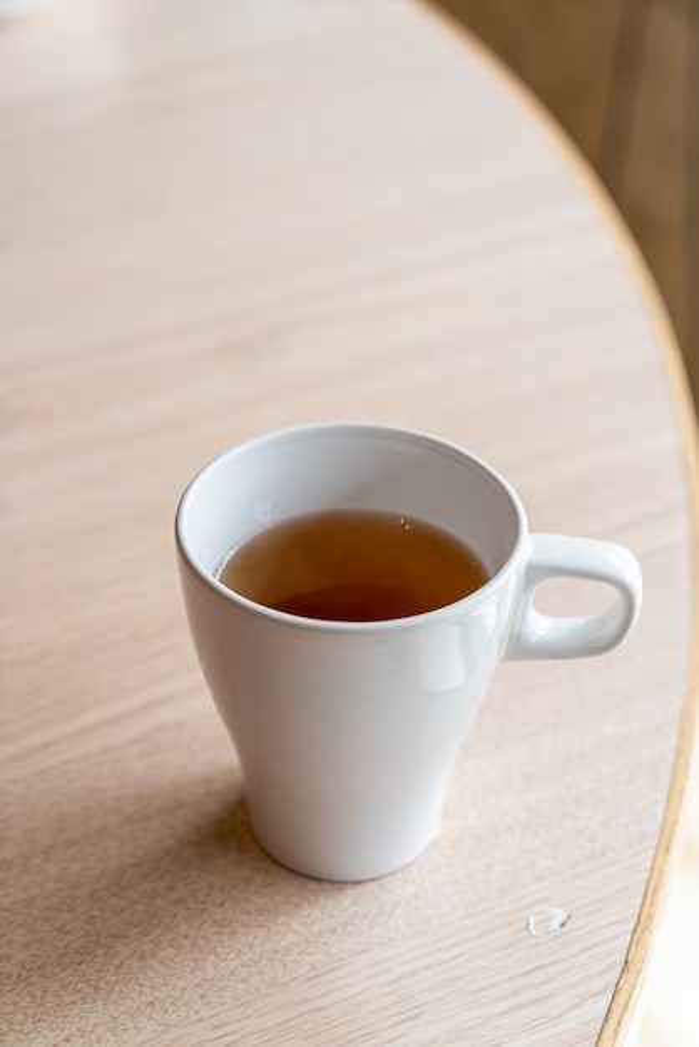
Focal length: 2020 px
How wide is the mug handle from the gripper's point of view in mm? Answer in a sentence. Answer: The estimated width of the mug handle is 37 millimeters.
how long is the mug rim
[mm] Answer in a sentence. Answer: The actual length of the mug rim is close to 88 millimeters.
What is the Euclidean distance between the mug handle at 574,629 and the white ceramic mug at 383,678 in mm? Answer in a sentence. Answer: In the real scene, the mug handle at 574,629 and the white ceramic mug at 383,678 are separated by 68 millimeters, point to point.
